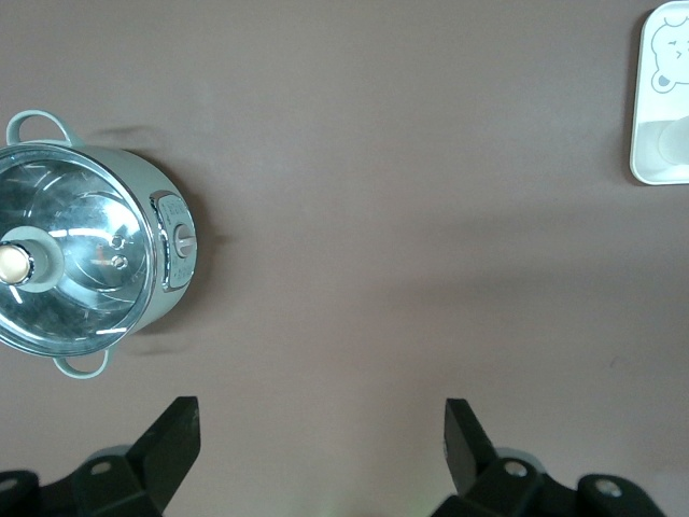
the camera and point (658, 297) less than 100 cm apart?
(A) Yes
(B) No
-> (A)
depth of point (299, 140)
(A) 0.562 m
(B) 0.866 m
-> (A)
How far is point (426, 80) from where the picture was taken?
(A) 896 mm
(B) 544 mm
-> (B)
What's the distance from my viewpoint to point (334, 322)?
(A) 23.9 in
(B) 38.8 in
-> (A)
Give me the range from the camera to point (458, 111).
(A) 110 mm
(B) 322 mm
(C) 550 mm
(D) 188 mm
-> (C)
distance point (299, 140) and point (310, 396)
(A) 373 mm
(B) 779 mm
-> (A)
